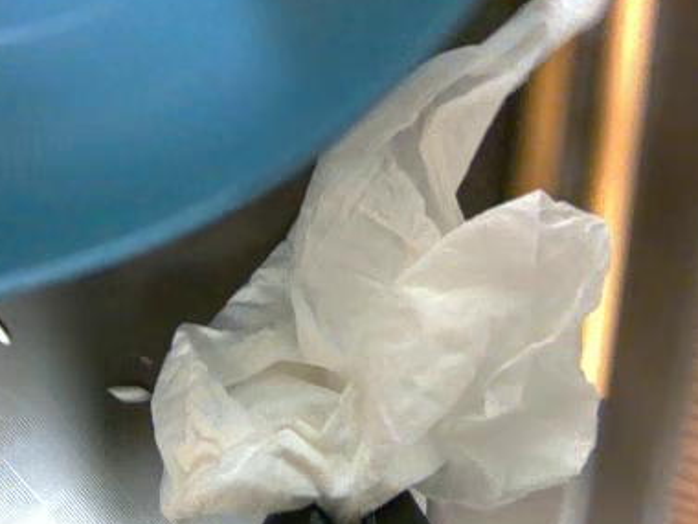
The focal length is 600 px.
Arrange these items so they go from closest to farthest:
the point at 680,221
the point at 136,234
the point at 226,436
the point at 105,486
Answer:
the point at 136,234, the point at 226,436, the point at 105,486, the point at 680,221

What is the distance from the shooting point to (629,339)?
0.149 metres

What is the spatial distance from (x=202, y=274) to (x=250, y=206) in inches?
0.66

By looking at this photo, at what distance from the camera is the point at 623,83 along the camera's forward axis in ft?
0.468

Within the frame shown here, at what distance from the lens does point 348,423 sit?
0.290 feet

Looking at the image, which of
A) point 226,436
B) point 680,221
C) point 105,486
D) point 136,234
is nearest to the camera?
point 136,234

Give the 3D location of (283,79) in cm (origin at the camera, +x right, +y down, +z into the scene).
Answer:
(-1.0, -2.7, 9.0)

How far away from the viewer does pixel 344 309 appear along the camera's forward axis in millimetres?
95

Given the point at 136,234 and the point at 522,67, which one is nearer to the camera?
the point at 136,234

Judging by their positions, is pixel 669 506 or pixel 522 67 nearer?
pixel 522 67

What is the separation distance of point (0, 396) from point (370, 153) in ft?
0.269

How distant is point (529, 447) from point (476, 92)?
0.069 meters

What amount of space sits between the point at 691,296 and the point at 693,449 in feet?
0.134

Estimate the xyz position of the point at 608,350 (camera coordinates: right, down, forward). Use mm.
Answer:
(64, 22, 147)

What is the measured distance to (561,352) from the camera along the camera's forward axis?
98 mm

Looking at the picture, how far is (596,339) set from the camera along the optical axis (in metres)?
0.146

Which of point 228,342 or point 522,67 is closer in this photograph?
point 228,342

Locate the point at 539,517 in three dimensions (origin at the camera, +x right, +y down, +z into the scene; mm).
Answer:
(45, 61, 141)

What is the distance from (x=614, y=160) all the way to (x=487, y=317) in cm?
7.1

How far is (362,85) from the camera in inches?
3.07

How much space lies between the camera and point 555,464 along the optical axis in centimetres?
9.9

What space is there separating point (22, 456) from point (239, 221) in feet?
0.200

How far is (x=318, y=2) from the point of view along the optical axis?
0.318 feet
